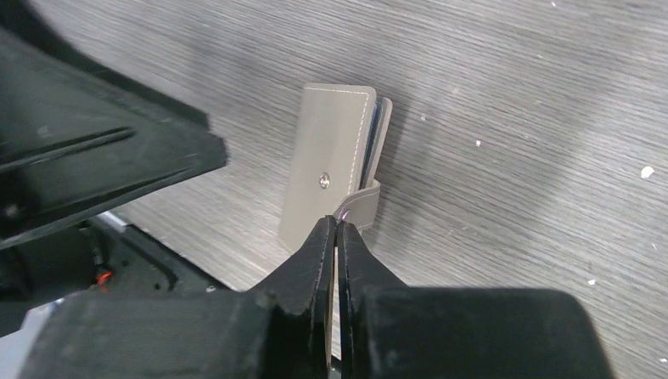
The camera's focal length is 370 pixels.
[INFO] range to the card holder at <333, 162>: 19.9 centimetres
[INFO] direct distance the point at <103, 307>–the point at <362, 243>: 8.8 centimetres
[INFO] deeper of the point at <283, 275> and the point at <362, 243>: The point at <362, 243>
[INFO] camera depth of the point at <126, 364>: 3.1 centimetres
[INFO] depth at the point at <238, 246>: 28.3 centimetres
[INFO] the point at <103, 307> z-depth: 3.4 centimetres
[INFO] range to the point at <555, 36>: 18.5 centimetres
